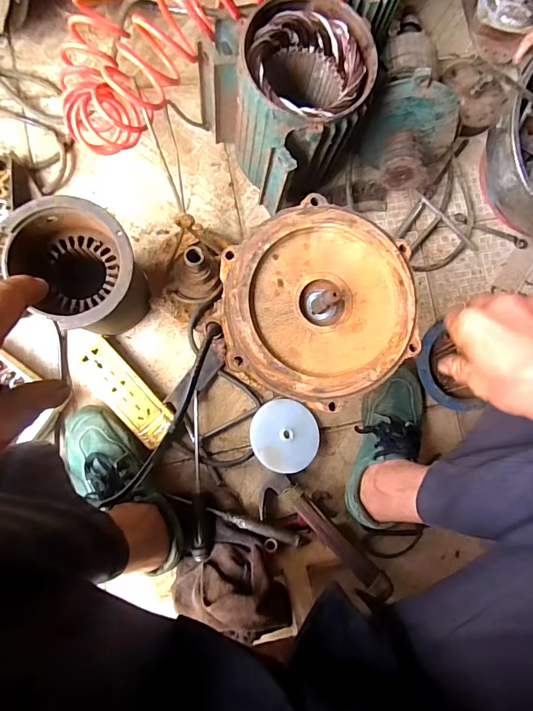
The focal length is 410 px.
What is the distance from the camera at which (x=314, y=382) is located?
1.006ft

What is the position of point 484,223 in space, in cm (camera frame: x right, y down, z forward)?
(39.6, -23.9, 74.2)

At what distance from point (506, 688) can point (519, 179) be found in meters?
0.623

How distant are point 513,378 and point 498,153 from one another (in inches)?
20.78

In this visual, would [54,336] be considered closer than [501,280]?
Yes

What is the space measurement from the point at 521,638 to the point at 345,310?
0.927 feet

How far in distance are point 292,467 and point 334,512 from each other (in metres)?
0.119

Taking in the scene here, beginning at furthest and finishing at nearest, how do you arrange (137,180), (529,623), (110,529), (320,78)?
1. (137,180)
2. (320,78)
3. (110,529)
4. (529,623)

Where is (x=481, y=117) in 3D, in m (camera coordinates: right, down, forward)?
(0.376, -0.415, 0.710)

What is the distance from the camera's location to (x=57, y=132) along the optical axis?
0.647 metres

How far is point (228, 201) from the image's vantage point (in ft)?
2.253

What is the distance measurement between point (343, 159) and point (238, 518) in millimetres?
568

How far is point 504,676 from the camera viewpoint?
31.0 cm

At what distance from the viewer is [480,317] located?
0.972 feet

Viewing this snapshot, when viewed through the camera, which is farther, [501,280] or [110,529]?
[501,280]

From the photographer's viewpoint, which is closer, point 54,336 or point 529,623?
point 529,623

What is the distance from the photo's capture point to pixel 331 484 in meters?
0.673

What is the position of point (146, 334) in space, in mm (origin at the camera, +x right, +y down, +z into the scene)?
(-189, -33, 653)

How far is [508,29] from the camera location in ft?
2.323

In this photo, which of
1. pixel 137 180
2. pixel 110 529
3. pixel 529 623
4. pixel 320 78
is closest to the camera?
pixel 529 623

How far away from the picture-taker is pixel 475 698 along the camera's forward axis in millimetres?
314

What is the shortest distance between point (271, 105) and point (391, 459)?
480 millimetres

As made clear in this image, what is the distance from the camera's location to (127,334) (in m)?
0.649
